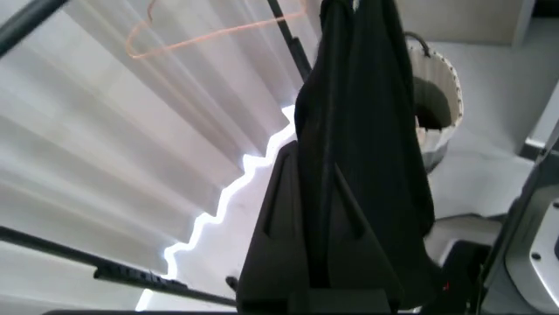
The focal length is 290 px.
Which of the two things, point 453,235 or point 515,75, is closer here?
point 453,235

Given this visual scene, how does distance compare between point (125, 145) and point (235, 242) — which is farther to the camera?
point (235, 242)

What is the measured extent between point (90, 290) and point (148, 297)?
0.821 ft

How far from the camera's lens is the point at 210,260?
4.194 feet

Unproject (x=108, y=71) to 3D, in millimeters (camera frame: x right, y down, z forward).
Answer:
(-517, -270, 871)

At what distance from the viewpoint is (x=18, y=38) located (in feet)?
1.153

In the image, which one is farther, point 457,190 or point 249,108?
point 249,108

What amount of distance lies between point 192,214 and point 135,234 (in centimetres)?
25.7

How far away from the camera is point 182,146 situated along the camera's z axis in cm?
117.9

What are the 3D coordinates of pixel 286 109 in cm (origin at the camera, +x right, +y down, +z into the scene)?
(5.2, -25.7, 150.2)

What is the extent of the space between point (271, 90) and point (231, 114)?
24.5cm

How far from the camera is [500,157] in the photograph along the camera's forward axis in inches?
42.01

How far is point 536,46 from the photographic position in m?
1.247

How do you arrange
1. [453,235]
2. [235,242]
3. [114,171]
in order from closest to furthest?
[453,235], [114,171], [235,242]

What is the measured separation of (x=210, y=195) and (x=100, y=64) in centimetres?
73.1

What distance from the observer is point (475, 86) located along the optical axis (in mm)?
1263

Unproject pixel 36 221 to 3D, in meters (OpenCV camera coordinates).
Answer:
(-0.760, 0.200, 0.892)

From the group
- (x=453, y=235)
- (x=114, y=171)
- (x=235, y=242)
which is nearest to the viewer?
(x=453, y=235)

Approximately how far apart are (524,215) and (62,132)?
1.072 m

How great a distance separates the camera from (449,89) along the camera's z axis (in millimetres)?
919

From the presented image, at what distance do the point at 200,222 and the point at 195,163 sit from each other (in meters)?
0.312

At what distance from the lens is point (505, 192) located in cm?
100.0

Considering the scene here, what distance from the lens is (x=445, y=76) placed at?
0.940m
